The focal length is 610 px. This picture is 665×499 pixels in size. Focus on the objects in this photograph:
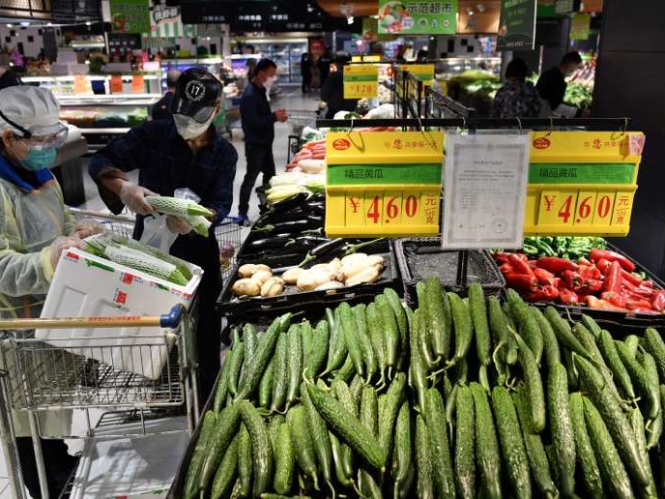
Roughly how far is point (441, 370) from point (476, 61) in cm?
1986

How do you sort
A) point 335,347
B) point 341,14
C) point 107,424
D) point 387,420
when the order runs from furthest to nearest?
point 341,14, point 107,424, point 335,347, point 387,420

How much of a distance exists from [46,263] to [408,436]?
143cm

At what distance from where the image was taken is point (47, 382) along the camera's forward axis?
2153mm

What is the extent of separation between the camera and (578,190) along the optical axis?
2244 mm

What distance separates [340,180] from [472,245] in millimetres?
533

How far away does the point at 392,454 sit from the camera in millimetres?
1717

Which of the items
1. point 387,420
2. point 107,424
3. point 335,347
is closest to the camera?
point 387,420

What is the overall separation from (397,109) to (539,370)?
521 centimetres

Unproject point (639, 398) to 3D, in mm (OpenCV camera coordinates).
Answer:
(915, 445, 1843)

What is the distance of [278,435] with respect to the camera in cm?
178

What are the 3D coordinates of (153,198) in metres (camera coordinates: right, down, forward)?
(-0.81, -0.23, 2.72)

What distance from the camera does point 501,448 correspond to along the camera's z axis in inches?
66.6

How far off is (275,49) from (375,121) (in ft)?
113

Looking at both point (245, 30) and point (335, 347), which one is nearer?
point (335, 347)

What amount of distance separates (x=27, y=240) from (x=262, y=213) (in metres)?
1.79

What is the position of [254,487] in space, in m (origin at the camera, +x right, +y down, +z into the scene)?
(-0.21, 0.65, 1.66)

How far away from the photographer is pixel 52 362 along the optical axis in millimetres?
2288

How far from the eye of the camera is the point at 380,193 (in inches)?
89.6

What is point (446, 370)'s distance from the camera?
196 centimetres

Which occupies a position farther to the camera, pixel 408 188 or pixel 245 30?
pixel 245 30

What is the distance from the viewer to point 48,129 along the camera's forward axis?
100 inches

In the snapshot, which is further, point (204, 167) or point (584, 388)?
point (204, 167)
